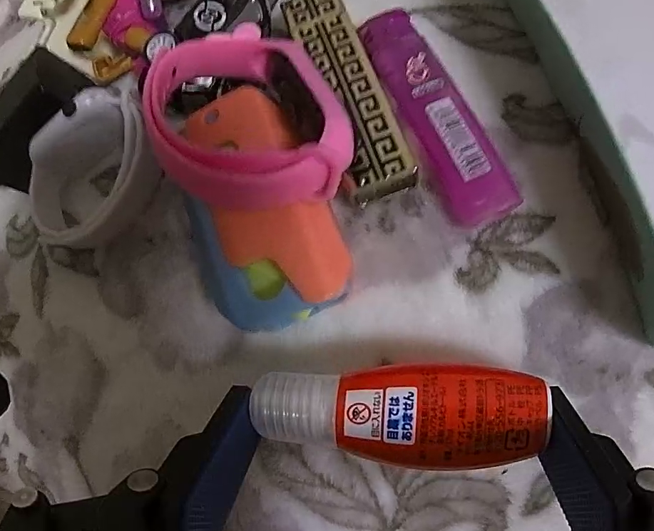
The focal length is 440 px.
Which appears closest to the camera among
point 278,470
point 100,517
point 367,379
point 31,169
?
point 100,517

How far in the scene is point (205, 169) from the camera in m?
0.094

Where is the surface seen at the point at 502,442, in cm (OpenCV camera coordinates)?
(4.0, 4.2, 9.0)

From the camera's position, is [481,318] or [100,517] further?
[481,318]

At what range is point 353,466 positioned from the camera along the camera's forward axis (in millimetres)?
120

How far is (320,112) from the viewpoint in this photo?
0.104 m

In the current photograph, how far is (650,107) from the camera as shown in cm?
11.4

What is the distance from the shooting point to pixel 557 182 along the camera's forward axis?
0.121 m

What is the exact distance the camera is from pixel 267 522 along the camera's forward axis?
12.2 centimetres

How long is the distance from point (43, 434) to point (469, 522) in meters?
0.167

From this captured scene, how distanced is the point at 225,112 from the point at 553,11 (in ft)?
0.402

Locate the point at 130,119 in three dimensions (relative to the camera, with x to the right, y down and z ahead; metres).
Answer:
(-0.068, -0.049, 0.132)

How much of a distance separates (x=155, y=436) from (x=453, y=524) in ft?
0.333

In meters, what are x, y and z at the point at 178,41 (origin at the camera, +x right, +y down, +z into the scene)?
(-0.050, -0.071, 0.122)

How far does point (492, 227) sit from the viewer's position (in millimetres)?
123

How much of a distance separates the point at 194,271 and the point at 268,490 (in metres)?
0.074

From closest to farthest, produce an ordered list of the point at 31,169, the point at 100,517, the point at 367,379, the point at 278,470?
the point at 100,517
the point at 367,379
the point at 278,470
the point at 31,169

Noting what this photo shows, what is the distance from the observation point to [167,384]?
0.136 meters

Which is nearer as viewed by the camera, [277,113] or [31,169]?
[277,113]

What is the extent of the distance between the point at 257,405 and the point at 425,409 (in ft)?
0.140

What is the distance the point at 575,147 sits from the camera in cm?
12.1

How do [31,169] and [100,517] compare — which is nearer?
[100,517]

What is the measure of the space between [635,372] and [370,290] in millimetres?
87
